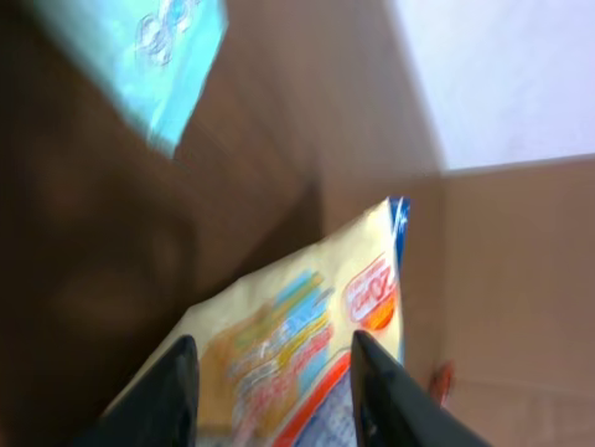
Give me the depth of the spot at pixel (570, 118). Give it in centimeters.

Around 70.2 centimeters.

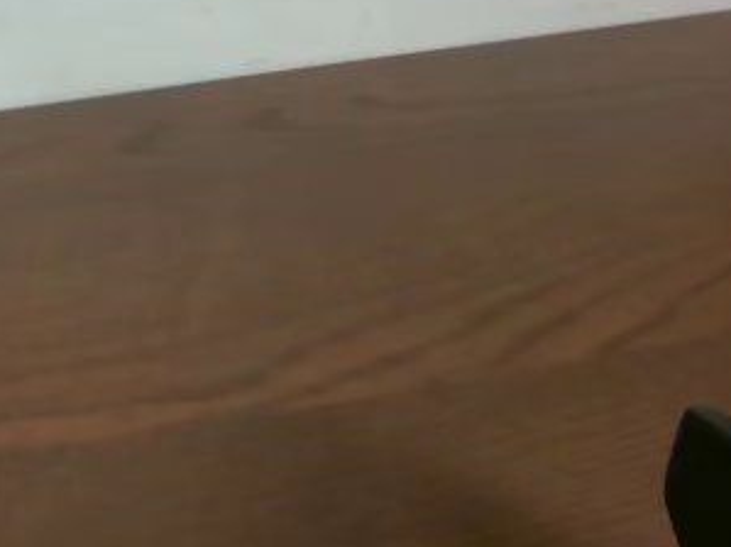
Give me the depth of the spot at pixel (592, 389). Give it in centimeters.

Around 33.2 centimeters.

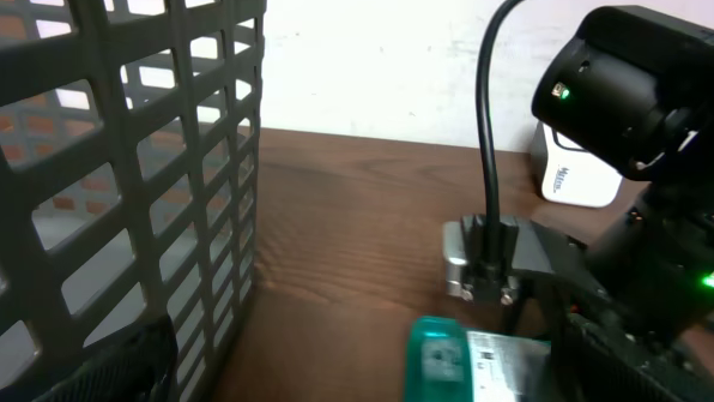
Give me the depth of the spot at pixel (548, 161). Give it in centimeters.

Around 46.2 centimeters.

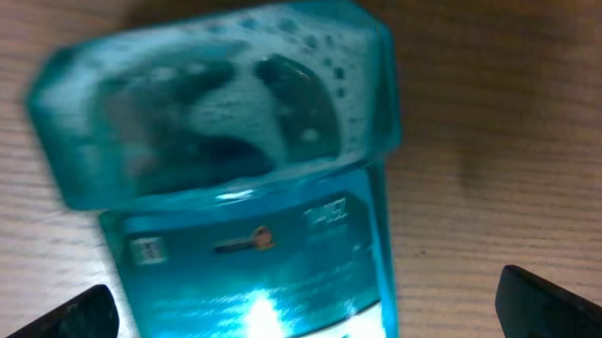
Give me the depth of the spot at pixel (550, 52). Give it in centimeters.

Around 11.2 centimeters.

